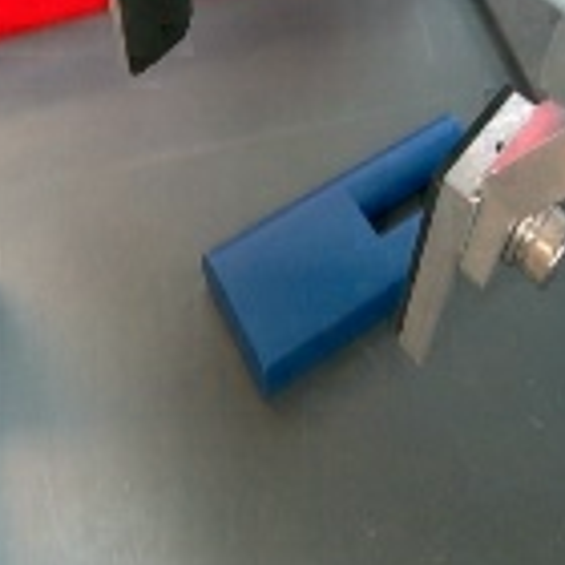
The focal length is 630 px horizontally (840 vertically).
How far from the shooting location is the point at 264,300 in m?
0.19

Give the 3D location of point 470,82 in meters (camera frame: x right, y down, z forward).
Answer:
(0.076, -0.061, 0.260)

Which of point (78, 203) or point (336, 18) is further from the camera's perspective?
point (336, 18)

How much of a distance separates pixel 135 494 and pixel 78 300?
5.4 centimetres

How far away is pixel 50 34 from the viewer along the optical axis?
257 millimetres

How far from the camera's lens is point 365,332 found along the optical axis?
20.4 centimetres

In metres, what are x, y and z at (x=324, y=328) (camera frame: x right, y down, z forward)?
(0.012, 0.010, 0.186)

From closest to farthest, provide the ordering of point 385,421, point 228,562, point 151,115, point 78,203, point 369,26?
point 228,562
point 385,421
point 78,203
point 151,115
point 369,26

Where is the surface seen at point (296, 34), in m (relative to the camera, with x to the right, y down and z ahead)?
(0.006, -0.079, 0.267)

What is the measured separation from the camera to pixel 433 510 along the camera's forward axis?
18.0cm

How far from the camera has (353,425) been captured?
18.9 cm

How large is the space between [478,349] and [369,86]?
9.5 centimetres

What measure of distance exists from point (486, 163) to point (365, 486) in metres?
0.10

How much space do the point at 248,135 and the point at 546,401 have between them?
0.407ft

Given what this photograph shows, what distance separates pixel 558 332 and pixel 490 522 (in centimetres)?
5.8

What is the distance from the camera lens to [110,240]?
0.21 meters

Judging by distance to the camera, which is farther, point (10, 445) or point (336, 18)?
point (336, 18)

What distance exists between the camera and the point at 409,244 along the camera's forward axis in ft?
0.66

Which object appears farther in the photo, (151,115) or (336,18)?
(336,18)

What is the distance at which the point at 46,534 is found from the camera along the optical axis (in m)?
0.17

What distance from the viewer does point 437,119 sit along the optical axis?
230 mm

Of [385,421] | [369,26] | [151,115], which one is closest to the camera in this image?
[385,421]

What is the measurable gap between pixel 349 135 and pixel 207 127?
0.05 metres
